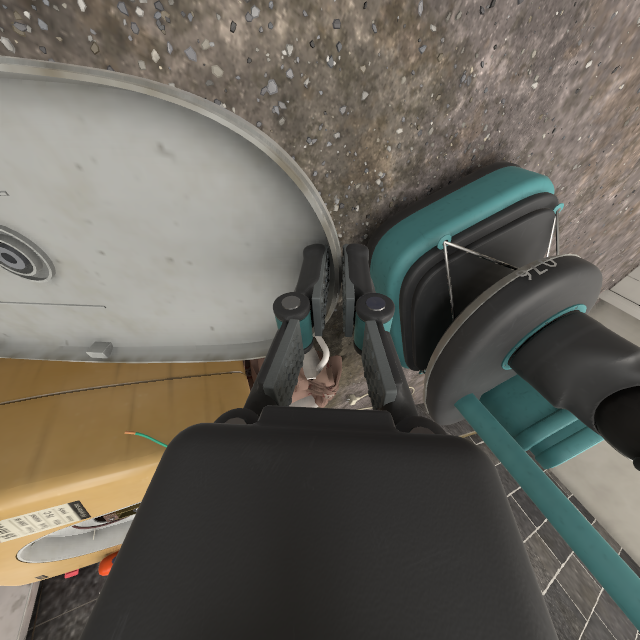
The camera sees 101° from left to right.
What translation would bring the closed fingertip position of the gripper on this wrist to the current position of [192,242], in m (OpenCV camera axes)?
(-0.079, -0.022, 0.010)

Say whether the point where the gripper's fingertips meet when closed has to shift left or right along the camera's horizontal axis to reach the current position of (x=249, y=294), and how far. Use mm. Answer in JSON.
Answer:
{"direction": "left", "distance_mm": 54}

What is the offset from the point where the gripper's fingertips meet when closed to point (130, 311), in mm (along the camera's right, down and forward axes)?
(-148, 15, 58)

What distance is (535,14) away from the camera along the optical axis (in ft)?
1.42

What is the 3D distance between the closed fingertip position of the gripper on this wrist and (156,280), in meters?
0.12

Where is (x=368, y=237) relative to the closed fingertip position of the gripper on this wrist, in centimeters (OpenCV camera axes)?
(10.5, -17.1, 47.1)

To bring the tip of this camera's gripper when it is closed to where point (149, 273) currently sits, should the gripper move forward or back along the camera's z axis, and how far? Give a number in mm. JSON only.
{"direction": "forward", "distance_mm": 30}

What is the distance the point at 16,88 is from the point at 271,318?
147mm

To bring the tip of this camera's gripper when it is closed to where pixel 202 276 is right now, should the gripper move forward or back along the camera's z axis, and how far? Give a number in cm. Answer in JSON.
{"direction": "forward", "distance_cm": 2.7}

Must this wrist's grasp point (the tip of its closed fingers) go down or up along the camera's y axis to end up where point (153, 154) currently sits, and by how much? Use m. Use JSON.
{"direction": "up", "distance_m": 0.052}

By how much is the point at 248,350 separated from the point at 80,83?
155 mm

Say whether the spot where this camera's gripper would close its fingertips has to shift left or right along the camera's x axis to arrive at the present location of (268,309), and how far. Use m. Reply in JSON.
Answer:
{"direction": "left", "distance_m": 0.043}

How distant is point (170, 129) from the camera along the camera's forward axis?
107 millimetres

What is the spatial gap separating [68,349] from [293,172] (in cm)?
26.1

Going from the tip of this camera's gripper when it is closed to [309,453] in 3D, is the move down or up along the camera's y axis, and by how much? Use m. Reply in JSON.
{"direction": "down", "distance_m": 0.048}

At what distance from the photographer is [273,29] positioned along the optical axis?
13.03 inches

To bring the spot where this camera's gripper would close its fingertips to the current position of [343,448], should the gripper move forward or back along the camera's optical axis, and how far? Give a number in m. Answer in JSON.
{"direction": "back", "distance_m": 0.082}

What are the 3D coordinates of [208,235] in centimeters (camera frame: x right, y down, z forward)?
(-6.0, -4.6, 14.1)

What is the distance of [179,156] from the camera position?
0.11 metres

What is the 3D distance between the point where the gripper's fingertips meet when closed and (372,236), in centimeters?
47.2
